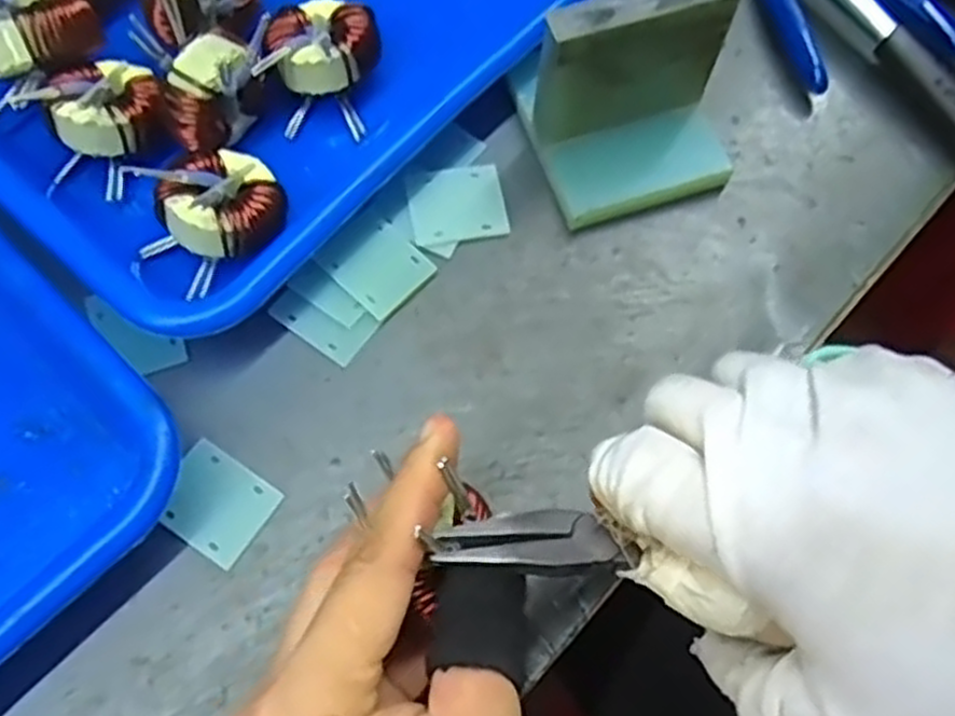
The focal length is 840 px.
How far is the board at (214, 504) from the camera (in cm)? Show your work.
Endpoints: (182, 460), (267, 521)
Physical span ≈ 3.4 cm
Apparent span = √((267 - 182)² + (521 - 460)²) = 105 px
Depth = focal length · physical span / apparent span = 840 · 3.4 / 105 = 27.2 cm
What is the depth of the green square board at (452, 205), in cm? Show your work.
Endpoints: (409, 212), (503, 197)
Physical span ≈ 3.5 cm
Apparent span = √((503 - 409)² + (212 - 197)²) = 95 px
Depth = focal length · physical span / apparent span = 840 · 3.5 / 95 = 30.9 cm
